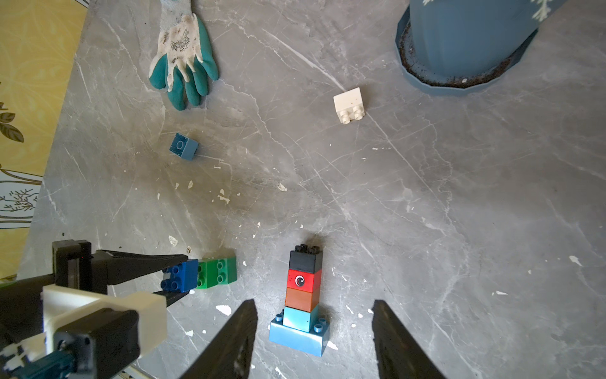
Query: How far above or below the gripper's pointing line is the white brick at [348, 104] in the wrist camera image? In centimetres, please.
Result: Up: 6.0 centimetres
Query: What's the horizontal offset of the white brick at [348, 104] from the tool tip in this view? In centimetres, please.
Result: Right: 4.4 centimetres
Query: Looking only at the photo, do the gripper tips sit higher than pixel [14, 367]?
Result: Yes
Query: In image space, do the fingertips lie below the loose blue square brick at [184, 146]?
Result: Yes
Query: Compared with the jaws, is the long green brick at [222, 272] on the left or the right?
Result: Left
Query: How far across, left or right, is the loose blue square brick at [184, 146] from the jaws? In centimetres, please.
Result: Left: 20.6 centimetres
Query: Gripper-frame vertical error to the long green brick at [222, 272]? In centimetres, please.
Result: Down: 12.7 centimetres
